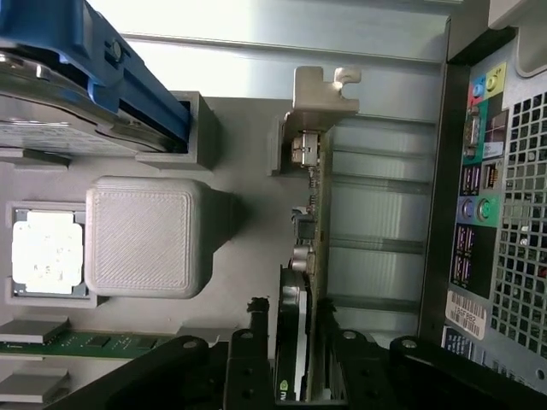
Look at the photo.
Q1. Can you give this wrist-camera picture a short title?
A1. Gripper Handling a Computer Card

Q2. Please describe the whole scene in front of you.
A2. A black gripper at the bottom is around an upright circuit card with a metal bracket. To the left are a light grey rounded block, a square chip-like part in a grey holder and a blue-framed component, all on a grey surface. On the right is a metal case with a perforated panel and a row of colourful ports.

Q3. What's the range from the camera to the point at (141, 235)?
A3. 3.0 inches

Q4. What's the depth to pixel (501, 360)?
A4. 6.2 inches

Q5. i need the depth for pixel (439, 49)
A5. 8.7 inches

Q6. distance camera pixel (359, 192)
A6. 8.8 inches

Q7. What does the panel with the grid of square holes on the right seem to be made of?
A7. It seems to be made of grey metal.

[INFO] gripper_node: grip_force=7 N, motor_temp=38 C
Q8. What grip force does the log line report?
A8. 7 N

